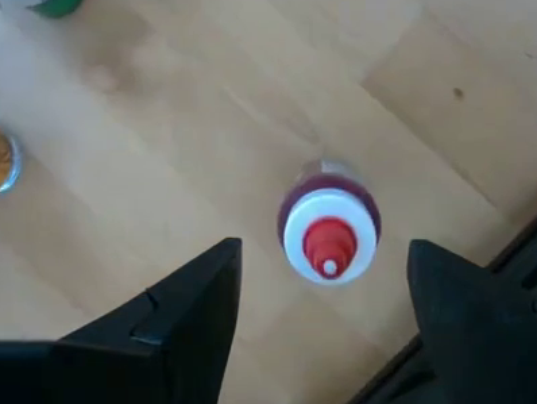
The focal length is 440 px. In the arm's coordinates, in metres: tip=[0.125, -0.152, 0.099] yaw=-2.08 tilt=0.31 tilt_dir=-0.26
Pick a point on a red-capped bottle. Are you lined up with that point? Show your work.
Red-capped bottle: at (328, 234)
Where the gripper would land: (323, 250)
Gap right in the image ≈ 0.001 m
Gap up in the image ≈ 0.004 m
Image right, in the arm's axes = (cos(yaw), sin(yaw)) = (cos(-2.08), sin(-2.08)) = (-0.487, -0.873)
Image up, in the arm's axes = (-sin(yaw), cos(yaw)) = (0.873, -0.487)
Move = gap right * image right + gap up * image up = 0.001 * (-0.487, -0.873) + 0.004 * (0.873, -0.487) = (0.003, -0.003) m
New position = tip + move = (0.125, -0.152) + (0.003, -0.003) = (0.128, -0.155) m
Distance to move = sqrt(0.003^2 + (-0.003)^2) = 0.004 m
Lined up (within 0.02 m)? 0.004 < 0.02, so yes
